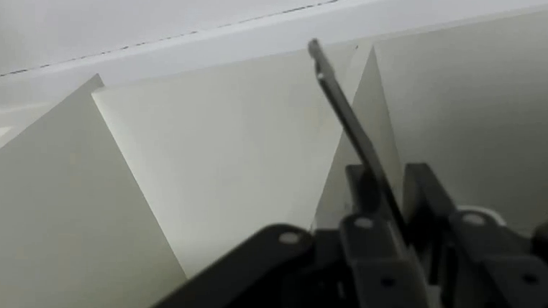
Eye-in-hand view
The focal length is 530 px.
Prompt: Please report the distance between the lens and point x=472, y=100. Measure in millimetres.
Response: 380 mm

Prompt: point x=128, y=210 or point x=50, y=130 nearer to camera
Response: Point x=50, y=130

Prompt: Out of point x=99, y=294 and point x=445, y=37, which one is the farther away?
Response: Point x=99, y=294

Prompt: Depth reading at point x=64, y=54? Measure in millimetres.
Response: 660 mm

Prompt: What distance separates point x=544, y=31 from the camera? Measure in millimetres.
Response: 339 mm

